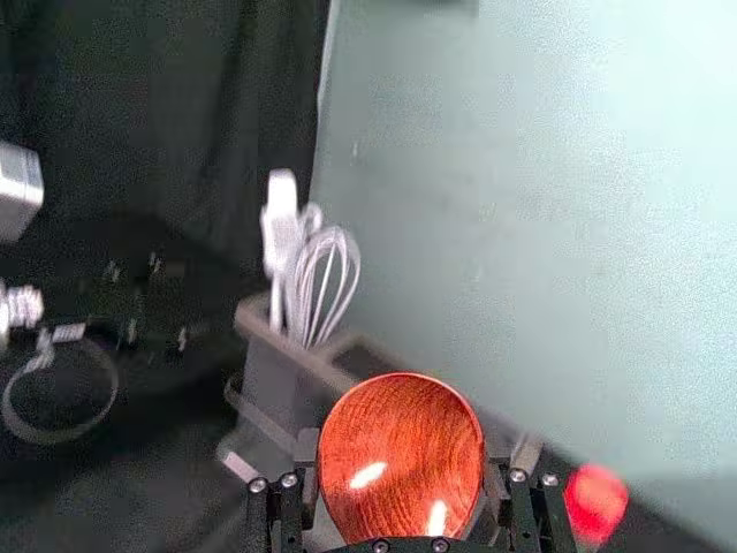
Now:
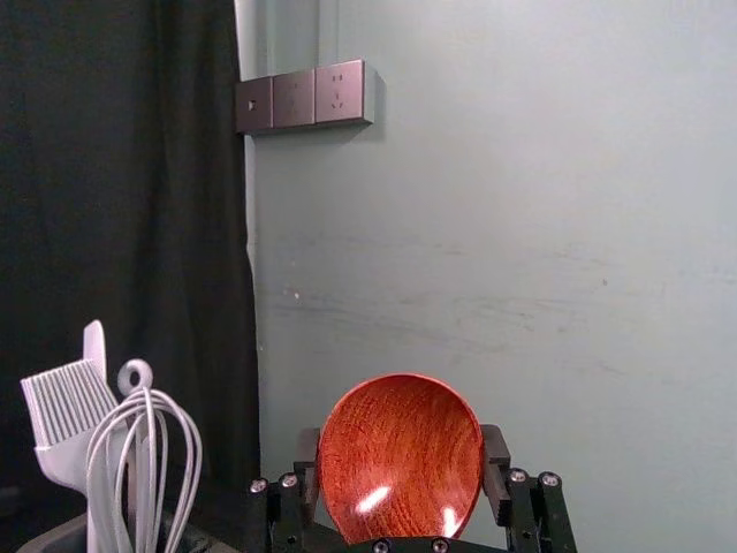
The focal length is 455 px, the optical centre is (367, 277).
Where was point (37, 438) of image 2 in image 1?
[268, 244]
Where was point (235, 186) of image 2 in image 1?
[318, 29]
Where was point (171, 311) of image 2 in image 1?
[243, 141]
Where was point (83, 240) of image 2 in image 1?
[179, 60]
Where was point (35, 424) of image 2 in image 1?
[267, 235]
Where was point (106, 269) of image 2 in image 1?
[195, 91]
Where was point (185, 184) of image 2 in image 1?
[273, 19]
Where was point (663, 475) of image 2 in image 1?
[617, 355]
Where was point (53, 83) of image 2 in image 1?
out of view
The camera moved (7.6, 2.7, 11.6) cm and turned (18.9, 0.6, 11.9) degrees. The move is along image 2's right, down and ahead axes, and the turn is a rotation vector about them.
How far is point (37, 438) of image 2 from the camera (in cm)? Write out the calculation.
Match in image 1: (268, 244)
Lens distortion: small
Without the rotation = (268, 244) rotated by (-18.9, -0.6, -11.9) degrees = (270, 419)
Shift in x = 270 - 37 = 233 px
Pixels from centre = 270 - 367 = -97 px
Depth = (focal length * move right - pixels from centre * move ahead) / shift = (455 * 7.6 - (-97) * 11.6) / 233 = (3458 - (-1125.2)) / 233 = 4583.2 / 233 = 19.7 cm
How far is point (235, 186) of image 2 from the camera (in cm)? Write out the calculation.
Match in image 1: (318, 29)
Lens distortion: small
Without the rotation = (318, 29) rotated by (-18.9, -0.6, -11.9) degrees = (288, 212)
Shift in x = 288 - 235 = 53 px
Pixels from centre = 288 - 367 = -79 px
Depth = (focal length * move right - pixels from centre * move ahead) / shift = (455 * 7.6 - (-79) * 11.6) / 53 = (3458 - (-916.4)) / 53 = 4374.4 / 53 = 82.5 cm
